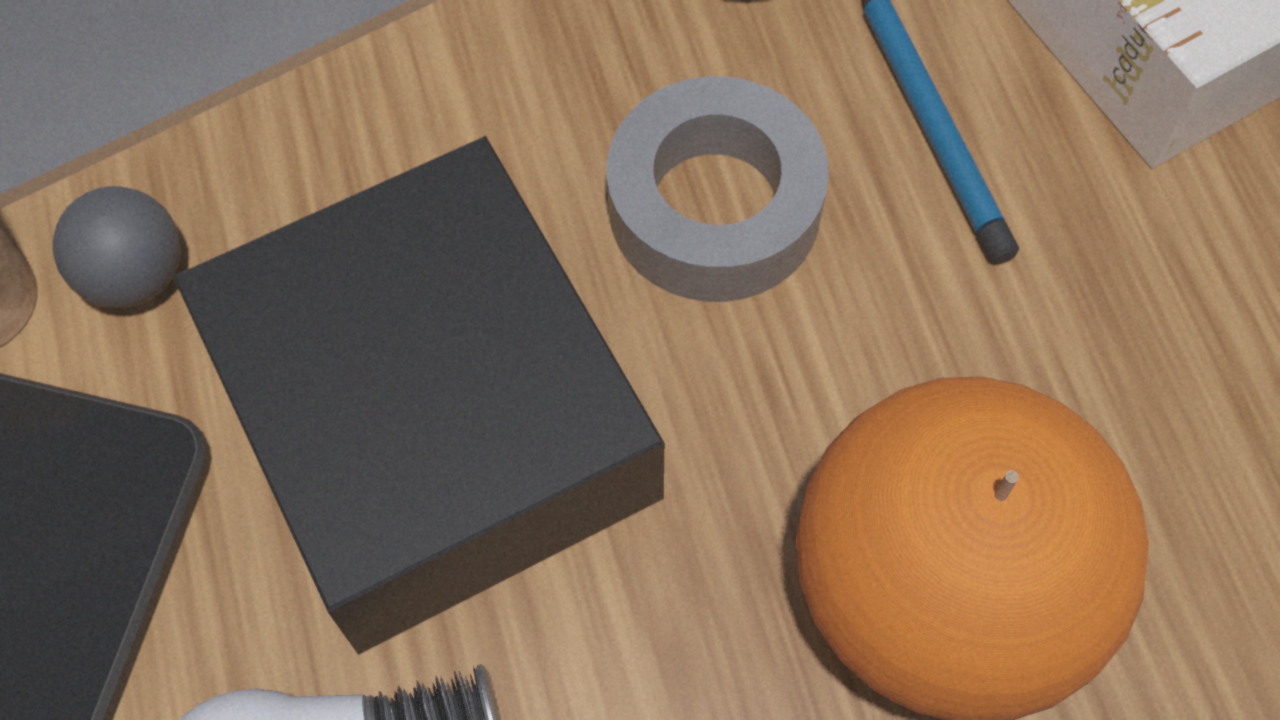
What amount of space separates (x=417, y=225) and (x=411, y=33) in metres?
0.091

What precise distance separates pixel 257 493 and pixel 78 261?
0.070 metres

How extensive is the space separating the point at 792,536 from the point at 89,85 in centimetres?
22.1

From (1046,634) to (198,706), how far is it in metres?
0.171

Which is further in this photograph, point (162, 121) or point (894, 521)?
point (162, 121)

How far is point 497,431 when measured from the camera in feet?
1.108

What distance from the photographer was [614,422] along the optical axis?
33.8cm

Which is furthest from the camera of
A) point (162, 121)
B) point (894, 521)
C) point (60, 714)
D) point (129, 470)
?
point (162, 121)

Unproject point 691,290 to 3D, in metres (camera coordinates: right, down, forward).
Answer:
(0.013, -0.017, 0.389)

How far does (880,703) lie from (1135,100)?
0.168 metres

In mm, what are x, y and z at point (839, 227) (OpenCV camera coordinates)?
(51, -34, 401)

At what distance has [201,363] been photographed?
38.7cm

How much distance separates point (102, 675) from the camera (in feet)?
1.136

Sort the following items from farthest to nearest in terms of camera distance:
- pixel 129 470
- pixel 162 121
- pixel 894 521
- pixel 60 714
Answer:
1. pixel 162 121
2. pixel 129 470
3. pixel 60 714
4. pixel 894 521

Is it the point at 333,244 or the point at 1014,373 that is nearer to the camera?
the point at 333,244

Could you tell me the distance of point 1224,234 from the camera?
1.312 ft

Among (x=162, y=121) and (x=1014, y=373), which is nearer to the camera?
(x=1014, y=373)

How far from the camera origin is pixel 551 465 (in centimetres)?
33.4

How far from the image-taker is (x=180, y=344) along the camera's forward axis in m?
0.389

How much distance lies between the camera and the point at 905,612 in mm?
301

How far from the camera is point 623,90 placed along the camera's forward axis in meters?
0.419

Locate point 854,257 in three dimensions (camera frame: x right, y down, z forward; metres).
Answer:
(0.055, -0.026, 0.398)

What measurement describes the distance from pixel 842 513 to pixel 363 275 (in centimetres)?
12.2
